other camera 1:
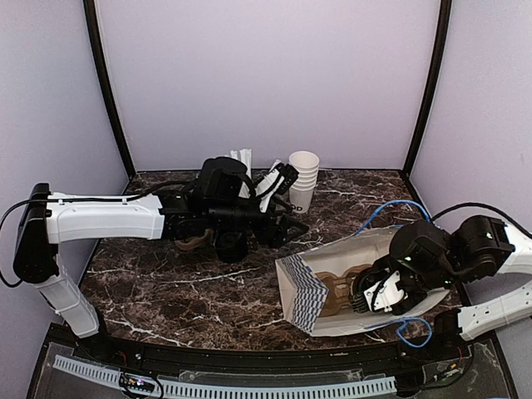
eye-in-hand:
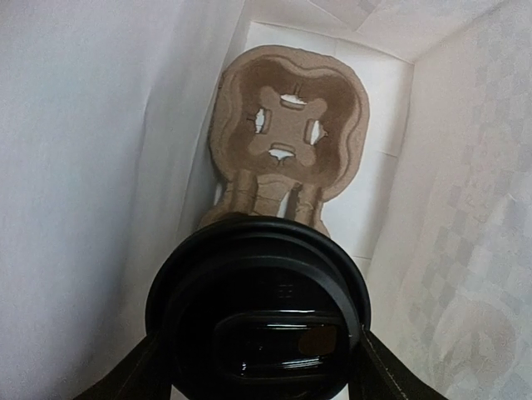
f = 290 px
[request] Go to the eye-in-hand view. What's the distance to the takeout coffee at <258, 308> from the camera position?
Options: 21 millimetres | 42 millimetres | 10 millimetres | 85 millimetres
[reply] 85 millimetres
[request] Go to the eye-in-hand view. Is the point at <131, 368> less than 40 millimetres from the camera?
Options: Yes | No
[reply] No
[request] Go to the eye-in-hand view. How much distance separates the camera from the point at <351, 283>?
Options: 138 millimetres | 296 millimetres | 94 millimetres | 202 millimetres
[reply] 94 millimetres
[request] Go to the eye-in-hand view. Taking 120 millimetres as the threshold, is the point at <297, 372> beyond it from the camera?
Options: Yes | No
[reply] No
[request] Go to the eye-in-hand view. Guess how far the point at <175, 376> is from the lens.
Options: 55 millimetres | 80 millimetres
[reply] 80 millimetres
